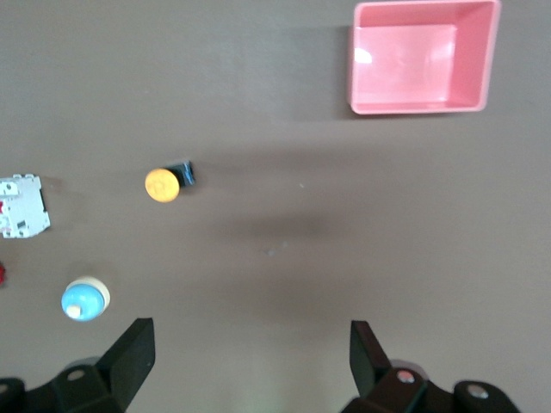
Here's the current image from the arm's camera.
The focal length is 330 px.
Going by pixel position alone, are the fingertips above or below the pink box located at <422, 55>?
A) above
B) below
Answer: B) below
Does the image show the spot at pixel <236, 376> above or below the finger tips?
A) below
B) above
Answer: A) below
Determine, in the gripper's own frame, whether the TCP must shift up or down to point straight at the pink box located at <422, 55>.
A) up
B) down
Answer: A) up
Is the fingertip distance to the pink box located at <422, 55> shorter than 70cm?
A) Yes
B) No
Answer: A) Yes
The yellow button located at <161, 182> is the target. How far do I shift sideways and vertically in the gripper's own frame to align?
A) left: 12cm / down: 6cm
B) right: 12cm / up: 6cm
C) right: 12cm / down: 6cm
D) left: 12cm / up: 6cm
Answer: D) left: 12cm / up: 6cm
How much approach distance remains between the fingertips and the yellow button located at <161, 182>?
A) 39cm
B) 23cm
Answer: B) 23cm
